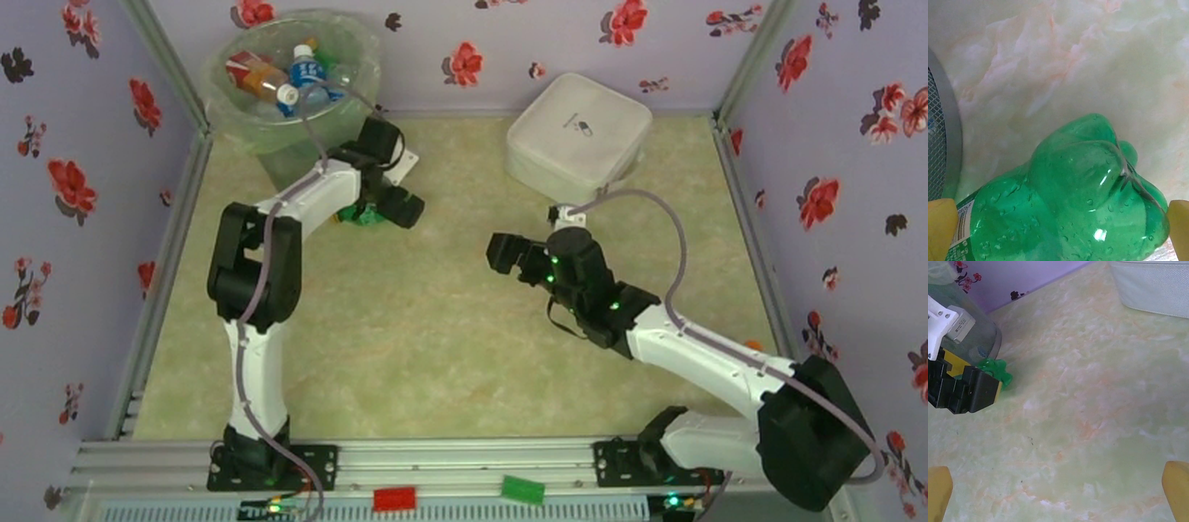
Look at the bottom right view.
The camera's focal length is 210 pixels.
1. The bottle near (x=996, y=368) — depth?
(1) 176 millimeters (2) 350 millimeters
2
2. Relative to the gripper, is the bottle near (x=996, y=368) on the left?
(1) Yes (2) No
1
